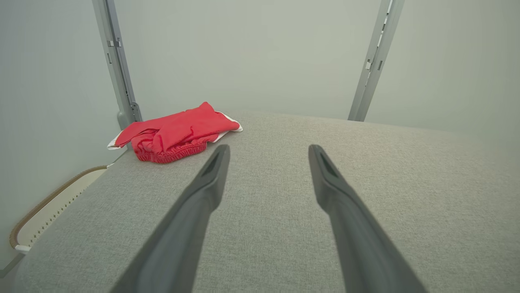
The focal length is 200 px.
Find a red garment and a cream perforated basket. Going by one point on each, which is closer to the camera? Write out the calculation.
Red garment: at (170, 137), depth ≈ 34.2 cm
Cream perforated basket: at (55, 200), depth ≈ 51.5 cm
Compare the depths: 34.2 < 51.5
Answer: red garment
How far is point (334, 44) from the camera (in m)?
0.733
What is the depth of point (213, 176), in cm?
8.3
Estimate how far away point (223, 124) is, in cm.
41.2
